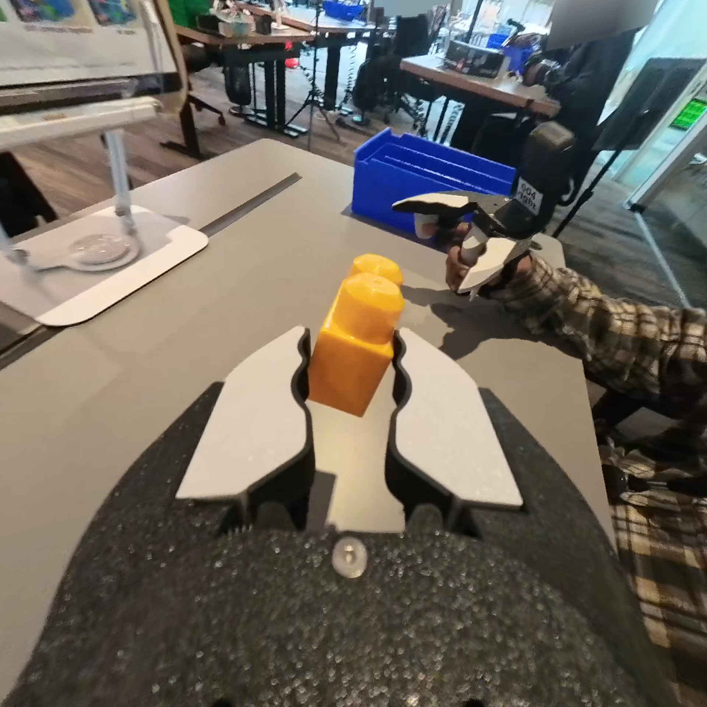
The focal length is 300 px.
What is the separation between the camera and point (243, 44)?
174.7 centimetres

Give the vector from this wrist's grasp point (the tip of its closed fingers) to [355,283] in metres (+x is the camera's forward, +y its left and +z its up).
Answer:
(-0.030, -0.002, 0.017)

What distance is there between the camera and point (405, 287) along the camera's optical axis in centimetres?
45.9

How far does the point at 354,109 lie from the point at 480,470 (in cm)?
490.2

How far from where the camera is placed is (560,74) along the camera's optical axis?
141.7 centimetres

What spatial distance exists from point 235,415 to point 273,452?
1.7 centimetres

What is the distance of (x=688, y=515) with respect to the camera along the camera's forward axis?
309mm

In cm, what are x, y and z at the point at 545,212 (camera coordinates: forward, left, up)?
(34.2, -22.2, 16.3)

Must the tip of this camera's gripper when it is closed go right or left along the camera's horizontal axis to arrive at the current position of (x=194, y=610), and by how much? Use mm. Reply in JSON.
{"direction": "left", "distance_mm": 22}

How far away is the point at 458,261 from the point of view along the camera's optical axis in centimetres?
39.0

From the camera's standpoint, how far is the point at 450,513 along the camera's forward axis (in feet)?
0.21

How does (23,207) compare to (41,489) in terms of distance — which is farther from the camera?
(23,207)

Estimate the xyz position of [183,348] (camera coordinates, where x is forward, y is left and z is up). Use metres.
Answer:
(0.321, 0.184, 0.006)

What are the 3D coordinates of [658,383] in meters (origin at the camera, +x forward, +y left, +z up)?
(0.405, -0.416, -0.040)

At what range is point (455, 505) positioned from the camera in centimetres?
6.2

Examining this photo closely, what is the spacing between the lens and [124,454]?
0.25 metres

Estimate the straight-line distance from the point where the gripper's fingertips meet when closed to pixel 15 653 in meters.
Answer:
0.27

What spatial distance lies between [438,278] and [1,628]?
1.804 ft

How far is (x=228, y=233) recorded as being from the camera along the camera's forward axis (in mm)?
468

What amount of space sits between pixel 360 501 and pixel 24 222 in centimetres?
125.7

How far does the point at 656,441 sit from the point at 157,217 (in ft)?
2.63

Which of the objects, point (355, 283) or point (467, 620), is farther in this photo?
point (355, 283)

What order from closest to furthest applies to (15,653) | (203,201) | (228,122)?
(15,653) < (203,201) < (228,122)

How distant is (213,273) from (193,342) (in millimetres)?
124

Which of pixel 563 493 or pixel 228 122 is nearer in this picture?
pixel 563 493

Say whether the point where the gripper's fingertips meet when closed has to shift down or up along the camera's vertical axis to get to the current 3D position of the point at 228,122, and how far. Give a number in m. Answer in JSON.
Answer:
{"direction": "up", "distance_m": 2.177}

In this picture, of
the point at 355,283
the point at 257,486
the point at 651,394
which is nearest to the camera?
the point at 257,486
